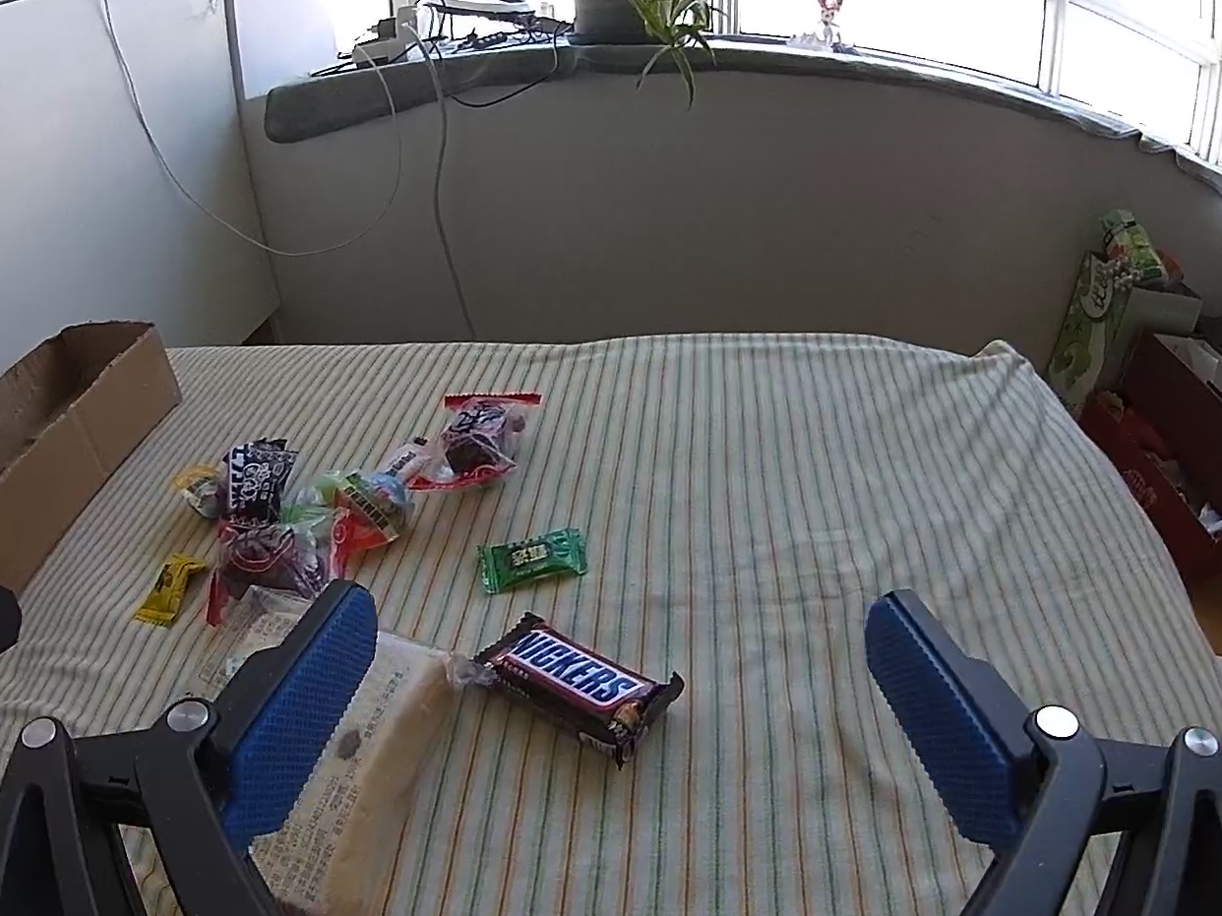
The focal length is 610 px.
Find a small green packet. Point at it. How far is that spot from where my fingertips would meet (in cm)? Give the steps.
Where the fingertips would meet: pixel (620, 584), depth: about 12.9 cm
Small green packet: pixel (549, 555), depth: about 25.9 cm
Ahead = object depth - fingertip depth = 25.9 - 12.9 = 13.0 cm
Right of the fingertips: about -3.0 cm
Down from the fingertips: about 2.4 cm
Total distance = sqrt(ahead^2 + right^2 + down^2) = sqrt(13.0^2 + (-3.0)^2 + 2.4^2) = 13.6 cm
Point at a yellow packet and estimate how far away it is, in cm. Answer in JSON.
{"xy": [160, 604], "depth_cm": 22.3}
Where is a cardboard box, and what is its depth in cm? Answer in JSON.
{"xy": [100, 387], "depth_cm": 28.6}
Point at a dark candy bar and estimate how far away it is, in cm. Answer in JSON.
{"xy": [587, 693], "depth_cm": 18.6}
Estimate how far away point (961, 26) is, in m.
1.099
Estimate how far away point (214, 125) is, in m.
0.590
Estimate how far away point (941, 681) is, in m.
0.074
